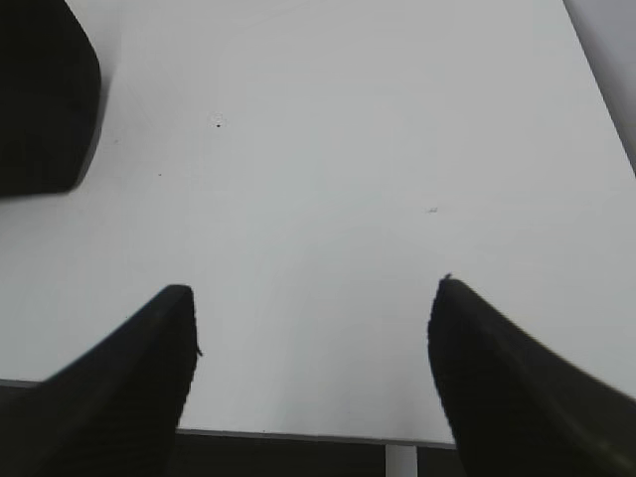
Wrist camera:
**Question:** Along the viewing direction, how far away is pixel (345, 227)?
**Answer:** 15 inches

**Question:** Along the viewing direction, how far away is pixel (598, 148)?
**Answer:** 16 inches

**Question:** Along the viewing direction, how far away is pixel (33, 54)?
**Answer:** 14 inches

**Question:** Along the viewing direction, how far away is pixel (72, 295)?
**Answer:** 14 inches

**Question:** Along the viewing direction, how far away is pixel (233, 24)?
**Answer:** 21 inches

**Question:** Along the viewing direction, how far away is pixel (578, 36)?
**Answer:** 20 inches

